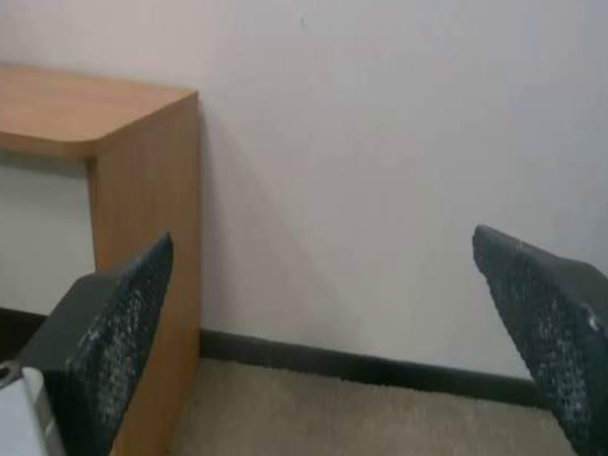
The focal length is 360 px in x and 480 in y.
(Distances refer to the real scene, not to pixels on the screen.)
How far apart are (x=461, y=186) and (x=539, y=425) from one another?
461 millimetres

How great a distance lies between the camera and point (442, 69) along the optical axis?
2.077 feet

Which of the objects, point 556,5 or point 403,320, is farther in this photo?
point 403,320

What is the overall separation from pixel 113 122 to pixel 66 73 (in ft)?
1.064

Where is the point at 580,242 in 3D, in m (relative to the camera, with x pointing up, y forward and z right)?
(-0.021, 0.726, 0.547)

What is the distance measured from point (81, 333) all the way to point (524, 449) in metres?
0.900

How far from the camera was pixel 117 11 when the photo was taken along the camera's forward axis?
61.4 cm

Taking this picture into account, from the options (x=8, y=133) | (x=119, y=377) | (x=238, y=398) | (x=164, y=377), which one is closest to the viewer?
(x=119, y=377)

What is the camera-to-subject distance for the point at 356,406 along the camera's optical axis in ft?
2.525

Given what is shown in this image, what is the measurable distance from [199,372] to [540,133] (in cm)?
75.8

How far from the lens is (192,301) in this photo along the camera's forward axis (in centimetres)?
71.8

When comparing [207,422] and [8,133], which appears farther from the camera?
[207,422]

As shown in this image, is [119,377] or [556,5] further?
[556,5]

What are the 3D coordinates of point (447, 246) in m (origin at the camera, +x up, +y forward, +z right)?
(-0.028, 0.732, 0.286)

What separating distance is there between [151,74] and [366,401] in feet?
2.152

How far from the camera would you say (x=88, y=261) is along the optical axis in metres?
0.388

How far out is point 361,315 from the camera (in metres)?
0.782

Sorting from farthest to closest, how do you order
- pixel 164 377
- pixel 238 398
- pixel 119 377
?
1. pixel 238 398
2. pixel 164 377
3. pixel 119 377

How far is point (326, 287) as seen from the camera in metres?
0.764

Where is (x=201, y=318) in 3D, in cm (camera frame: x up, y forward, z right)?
(-15.1, 79.7, -22.9)

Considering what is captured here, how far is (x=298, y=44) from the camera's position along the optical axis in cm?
62.5

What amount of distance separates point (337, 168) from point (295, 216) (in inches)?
4.35

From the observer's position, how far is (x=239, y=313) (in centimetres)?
78.8
